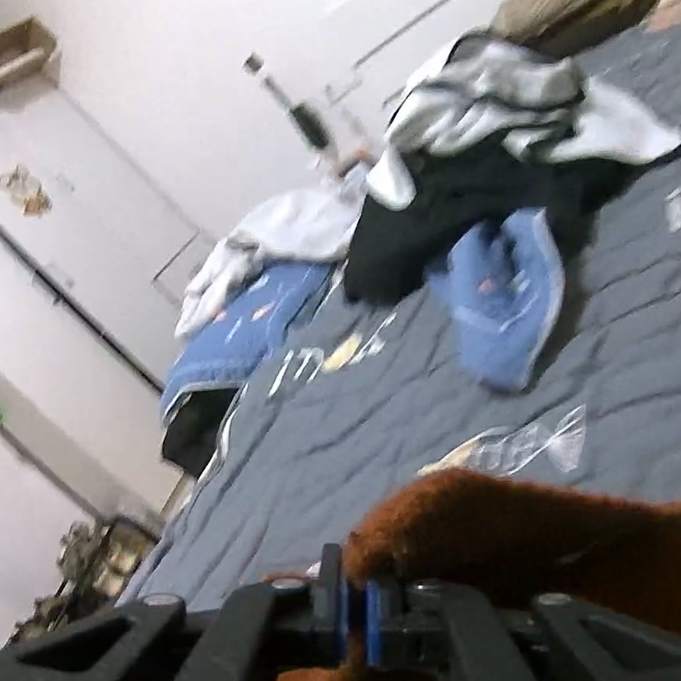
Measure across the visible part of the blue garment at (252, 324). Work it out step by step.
Real span ~ 47.3 cm
Edges: (160, 417), (314, 263)
Span in pixels = sqrt((314 - 160)**2 + (417 - 263)**2) = 218 px
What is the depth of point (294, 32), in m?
1.697
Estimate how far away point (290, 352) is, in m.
0.836
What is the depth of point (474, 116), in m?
0.591
